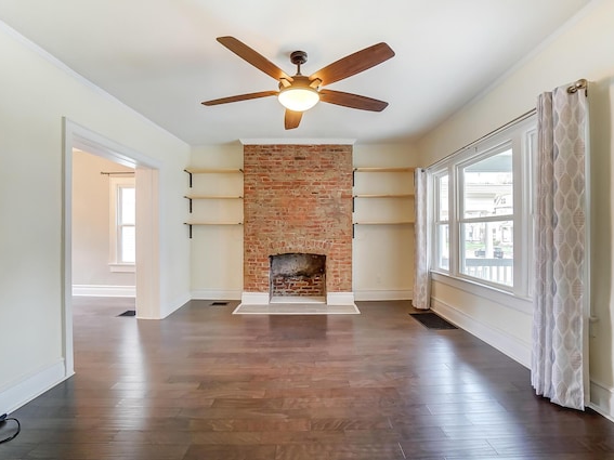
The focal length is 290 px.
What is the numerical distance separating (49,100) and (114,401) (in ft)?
7.67

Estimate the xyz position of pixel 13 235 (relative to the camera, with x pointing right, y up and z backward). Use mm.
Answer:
(-2024, -38, -1908)

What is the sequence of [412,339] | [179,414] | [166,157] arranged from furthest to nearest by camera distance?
[166,157]
[412,339]
[179,414]

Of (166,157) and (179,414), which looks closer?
(179,414)

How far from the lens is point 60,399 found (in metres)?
1.98

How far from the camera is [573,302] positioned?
1.89 metres

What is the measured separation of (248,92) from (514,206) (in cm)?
276

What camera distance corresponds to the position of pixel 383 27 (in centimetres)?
196

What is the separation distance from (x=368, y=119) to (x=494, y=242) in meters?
2.05

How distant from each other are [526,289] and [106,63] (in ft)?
13.3

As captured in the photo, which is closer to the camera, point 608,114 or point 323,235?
point 608,114

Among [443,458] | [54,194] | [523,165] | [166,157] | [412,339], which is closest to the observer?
[443,458]

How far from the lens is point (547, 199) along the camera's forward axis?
6.66 ft

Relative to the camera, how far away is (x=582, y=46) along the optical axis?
1.99m

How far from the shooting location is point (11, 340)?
1886 mm

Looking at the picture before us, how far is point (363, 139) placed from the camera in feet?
14.9

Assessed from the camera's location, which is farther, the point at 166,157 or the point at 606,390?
the point at 166,157

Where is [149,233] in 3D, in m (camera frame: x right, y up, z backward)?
(-2.16, -0.05, -3.85)

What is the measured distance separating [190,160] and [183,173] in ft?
1.03

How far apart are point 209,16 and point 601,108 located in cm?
258

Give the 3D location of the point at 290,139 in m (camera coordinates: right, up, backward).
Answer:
(-0.26, 1.42, -4.44)

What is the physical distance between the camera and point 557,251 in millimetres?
1950

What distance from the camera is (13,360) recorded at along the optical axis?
190 cm
